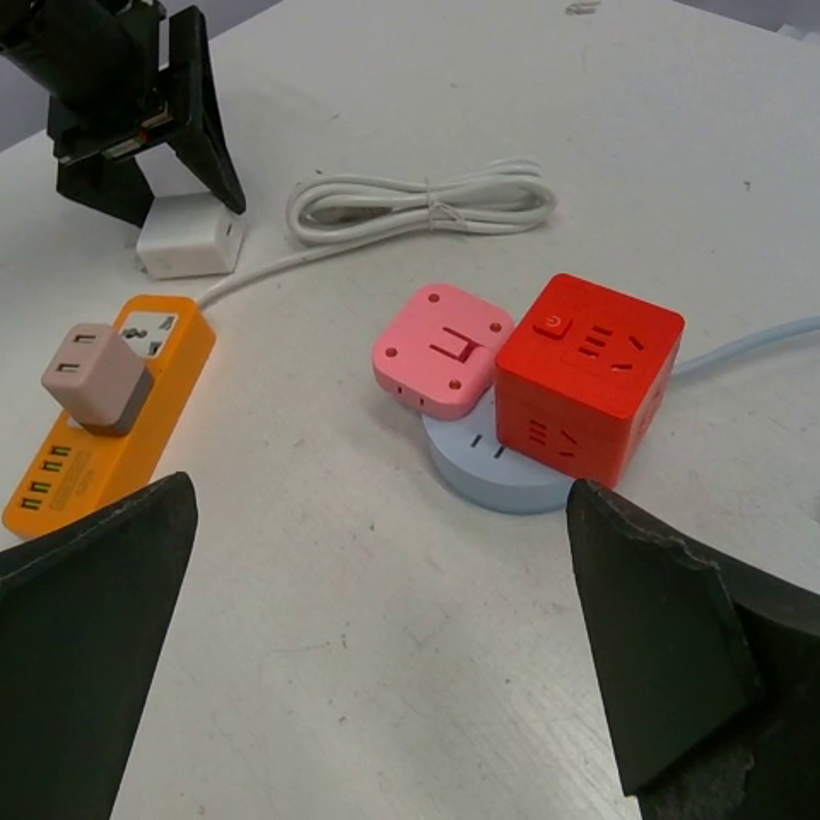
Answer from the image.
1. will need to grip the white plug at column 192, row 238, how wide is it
6.8 centimeters
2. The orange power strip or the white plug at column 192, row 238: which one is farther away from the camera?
the white plug
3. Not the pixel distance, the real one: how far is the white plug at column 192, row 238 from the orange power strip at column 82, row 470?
17.5 centimeters
